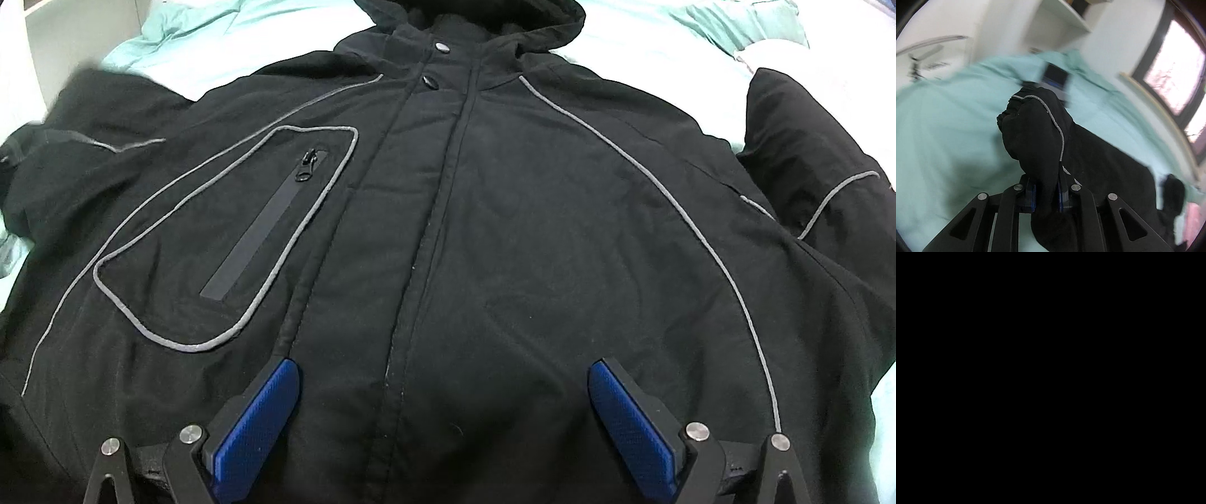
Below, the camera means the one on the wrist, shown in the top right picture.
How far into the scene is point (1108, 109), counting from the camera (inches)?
19
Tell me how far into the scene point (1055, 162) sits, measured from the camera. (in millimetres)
86
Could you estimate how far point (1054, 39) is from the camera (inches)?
29
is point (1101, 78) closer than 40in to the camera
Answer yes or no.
yes
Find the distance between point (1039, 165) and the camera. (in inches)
3
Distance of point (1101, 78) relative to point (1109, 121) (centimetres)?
40
